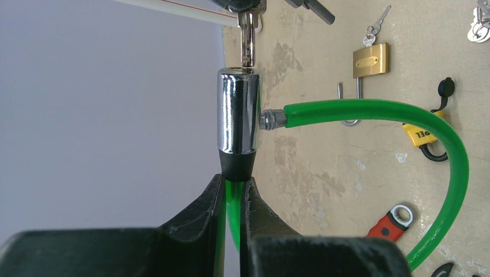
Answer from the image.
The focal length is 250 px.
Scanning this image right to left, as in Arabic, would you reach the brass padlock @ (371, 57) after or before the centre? Before
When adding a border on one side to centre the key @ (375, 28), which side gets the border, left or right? Right
